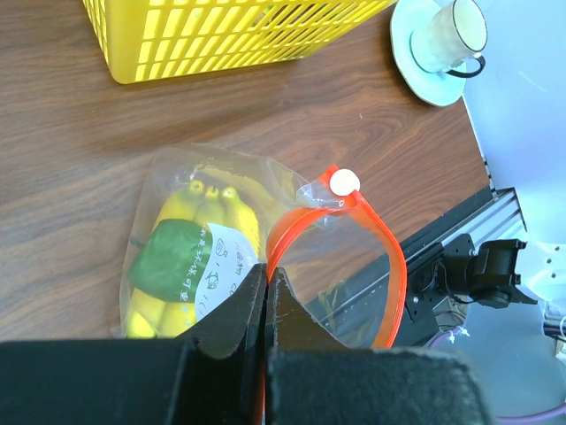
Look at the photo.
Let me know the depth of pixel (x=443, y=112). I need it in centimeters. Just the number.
63
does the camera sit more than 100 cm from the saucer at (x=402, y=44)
No
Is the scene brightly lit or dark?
Brightly lit
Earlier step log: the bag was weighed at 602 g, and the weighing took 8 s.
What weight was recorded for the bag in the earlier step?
The recorded weight of the bag was 602 g.
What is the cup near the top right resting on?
The cup is resting on a pale saucer.
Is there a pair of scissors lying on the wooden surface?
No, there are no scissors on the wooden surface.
